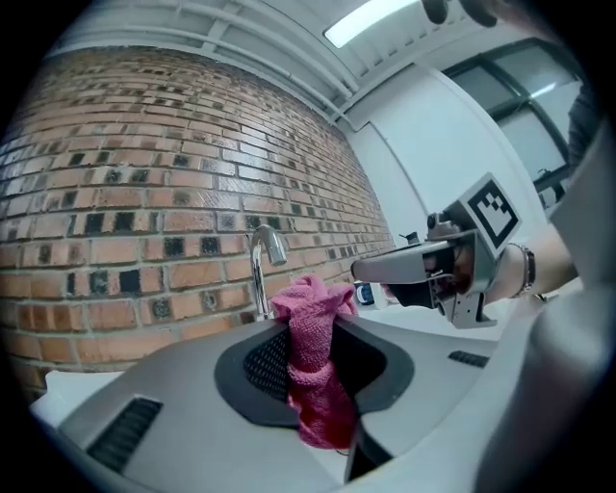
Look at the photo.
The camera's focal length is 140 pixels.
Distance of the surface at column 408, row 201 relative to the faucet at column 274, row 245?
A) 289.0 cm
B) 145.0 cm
B
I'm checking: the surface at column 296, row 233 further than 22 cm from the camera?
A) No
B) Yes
B
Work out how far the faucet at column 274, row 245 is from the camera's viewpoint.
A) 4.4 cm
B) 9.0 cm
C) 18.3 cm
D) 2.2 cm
C
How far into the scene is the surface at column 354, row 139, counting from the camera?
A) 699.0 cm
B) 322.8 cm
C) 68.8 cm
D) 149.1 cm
D
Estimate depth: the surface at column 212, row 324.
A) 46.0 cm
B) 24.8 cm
B
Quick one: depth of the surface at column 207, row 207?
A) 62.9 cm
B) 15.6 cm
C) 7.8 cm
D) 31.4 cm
D
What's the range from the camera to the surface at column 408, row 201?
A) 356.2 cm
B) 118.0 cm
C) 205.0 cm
B
